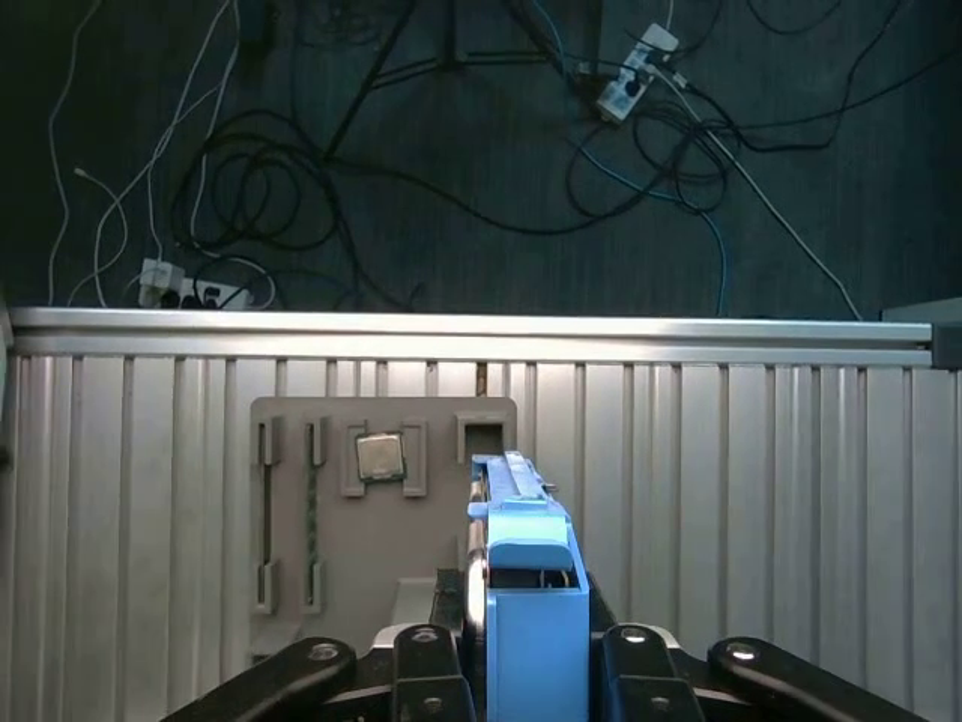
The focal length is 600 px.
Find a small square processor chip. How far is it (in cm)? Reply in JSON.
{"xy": [379, 456], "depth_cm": 45.6}
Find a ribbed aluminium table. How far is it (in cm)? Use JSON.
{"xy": [752, 498], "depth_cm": 49.0}
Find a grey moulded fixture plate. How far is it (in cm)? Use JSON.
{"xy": [302, 436], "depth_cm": 45.7}
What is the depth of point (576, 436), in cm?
48.5
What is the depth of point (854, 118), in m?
1.385
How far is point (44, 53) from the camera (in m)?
1.309
